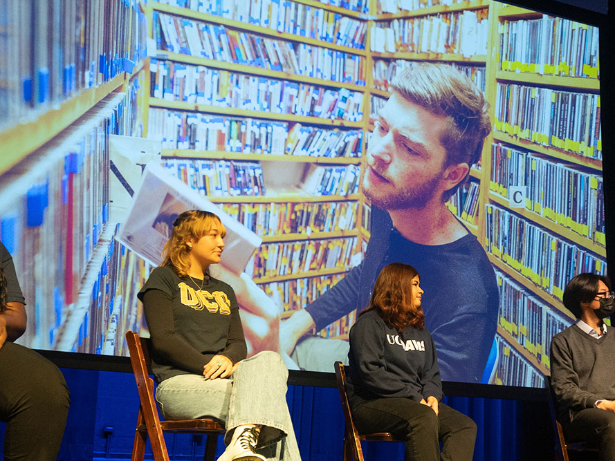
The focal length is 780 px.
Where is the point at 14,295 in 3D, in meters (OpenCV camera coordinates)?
(-0.78, 0.17, 2.10)

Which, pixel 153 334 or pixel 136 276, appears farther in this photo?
pixel 136 276

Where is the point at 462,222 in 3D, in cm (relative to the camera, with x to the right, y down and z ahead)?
(97, -5, 489)

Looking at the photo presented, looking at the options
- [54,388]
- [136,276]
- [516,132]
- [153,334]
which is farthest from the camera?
[516,132]

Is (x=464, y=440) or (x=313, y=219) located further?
(x=313, y=219)

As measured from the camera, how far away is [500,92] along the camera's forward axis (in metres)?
5.21

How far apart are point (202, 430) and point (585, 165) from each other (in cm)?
397

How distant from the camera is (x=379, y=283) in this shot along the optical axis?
127 inches

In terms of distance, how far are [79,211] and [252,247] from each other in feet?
3.09

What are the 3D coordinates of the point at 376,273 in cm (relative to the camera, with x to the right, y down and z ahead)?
(42, 26, 466)

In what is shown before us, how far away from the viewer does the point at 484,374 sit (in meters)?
4.78

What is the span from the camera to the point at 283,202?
452 cm

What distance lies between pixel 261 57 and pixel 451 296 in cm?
183

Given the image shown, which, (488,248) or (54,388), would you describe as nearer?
(54,388)

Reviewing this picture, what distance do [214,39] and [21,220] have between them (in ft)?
4.82

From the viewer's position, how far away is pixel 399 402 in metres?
2.91

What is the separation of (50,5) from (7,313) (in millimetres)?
2762

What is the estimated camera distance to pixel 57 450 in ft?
6.21

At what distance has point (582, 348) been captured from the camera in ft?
10.7

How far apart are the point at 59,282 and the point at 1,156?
0.71 m

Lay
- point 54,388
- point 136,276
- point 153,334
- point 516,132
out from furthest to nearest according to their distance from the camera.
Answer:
point 516,132, point 136,276, point 153,334, point 54,388

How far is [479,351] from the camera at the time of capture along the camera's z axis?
4.78 m

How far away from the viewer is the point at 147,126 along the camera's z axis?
4.37 meters
